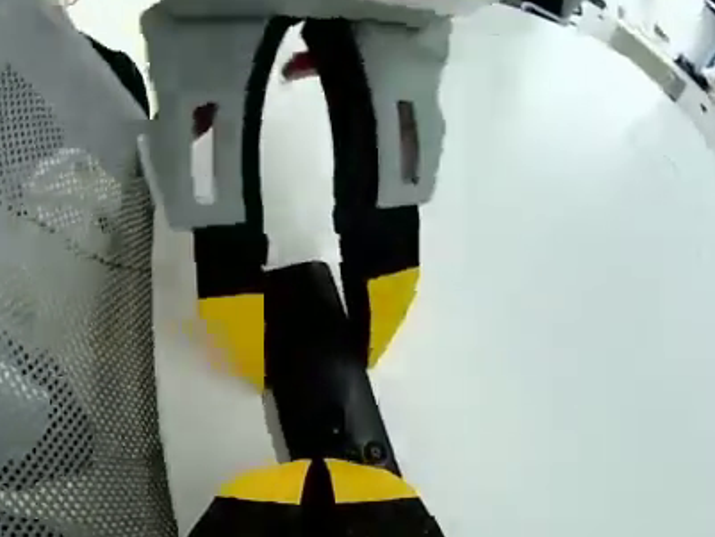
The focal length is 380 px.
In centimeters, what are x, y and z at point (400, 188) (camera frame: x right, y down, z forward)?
(1.3, -2.5, 11.3)

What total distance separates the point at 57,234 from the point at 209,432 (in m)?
0.12

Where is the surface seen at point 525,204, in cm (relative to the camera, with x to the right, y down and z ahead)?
(11.5, -4.4, 23.6)

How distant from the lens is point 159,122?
78 mm

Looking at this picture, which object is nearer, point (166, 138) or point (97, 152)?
point (166, 138)

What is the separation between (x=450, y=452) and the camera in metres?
0.14

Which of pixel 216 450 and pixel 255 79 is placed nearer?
pixel 255 79

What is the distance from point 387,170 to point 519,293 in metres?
0.12

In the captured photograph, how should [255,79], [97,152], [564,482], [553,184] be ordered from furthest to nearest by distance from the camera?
[553,184], [97,152], [564,482], [255,79]

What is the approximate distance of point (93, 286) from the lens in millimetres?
144

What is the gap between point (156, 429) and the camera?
13.0 cm

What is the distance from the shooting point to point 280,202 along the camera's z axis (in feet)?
0.65

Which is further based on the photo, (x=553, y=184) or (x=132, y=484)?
(x=553, y=184)

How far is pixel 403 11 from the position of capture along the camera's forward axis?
83mm

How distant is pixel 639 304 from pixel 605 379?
0.260ft

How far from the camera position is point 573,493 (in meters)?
0.14

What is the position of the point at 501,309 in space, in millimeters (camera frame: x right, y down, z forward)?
(76, 20, 186)

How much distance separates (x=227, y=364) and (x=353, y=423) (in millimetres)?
60

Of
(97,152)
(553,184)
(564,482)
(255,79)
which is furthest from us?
(553,184)

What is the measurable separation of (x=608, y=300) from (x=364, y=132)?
200mm

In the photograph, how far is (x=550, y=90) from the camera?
37.5 centimetres

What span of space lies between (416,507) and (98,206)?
191 mm

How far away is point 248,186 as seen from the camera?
0.320 ft
